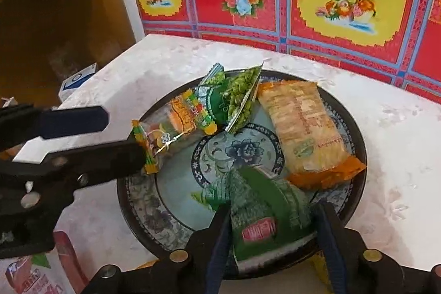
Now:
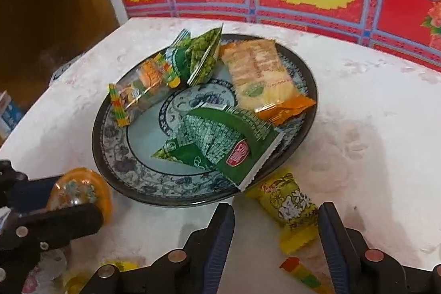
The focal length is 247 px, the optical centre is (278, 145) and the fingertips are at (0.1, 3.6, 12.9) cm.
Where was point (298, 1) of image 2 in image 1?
[333, 34]
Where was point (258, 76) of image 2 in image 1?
[306, 132]
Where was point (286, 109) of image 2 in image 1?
[337, 172]
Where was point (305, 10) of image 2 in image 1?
[340, 44]
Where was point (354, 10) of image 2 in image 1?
[392, 49]
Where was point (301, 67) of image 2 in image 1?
[345, 117]
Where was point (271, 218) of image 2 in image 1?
[320, 283]
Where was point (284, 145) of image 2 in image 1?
[336, 210]
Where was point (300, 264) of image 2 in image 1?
out of view
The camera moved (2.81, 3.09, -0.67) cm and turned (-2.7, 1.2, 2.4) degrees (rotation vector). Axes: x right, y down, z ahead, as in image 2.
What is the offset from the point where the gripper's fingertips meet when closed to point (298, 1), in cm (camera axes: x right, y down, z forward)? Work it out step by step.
In image 1: (333, 34)
Lens distortion: too large to triangulate
Depth by eye ~ 25.1 cm
Right of the camera ~ 2.4 cm
Down from the camera ~ -16.8 cm
From the fingertips = (right, down, depth) - fingertips = (2.4, -16.8, 25.1) - (0.1, 3.6, 12.9) = (2.3, -20.4, 12.2) cm
Between the fingers? no
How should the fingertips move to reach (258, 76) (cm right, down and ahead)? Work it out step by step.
In image 1: (306, 132)
Lens distortion: small
Corrected for the turn = (306, 132) rotated by (2.7, -1.2, -2.4) degrees = (300, 119)
Parallax in y = 119 - 76 = 43 px
Pixels from centre = 119 - 145 = -26 px
Depth = (focal length * move down - pixels from centre * move ahead) / parallax = (247 * 3.09 - (-26) * (-0.67)) / 43 = (763.23 - 17.42) / 43 = 745.81 / 43 = 17.3 cm
Right of the camera ~ -1.4 cm
Down from the camera ~ -5.0 cm
From the fingertips = (right, down, depth) - fingertips = (-1.4, -5.0, 17.3) - (0.1, 3.6, 12.9) = (-1.5, -8.6, 4.4) cm
Between the fingers? no
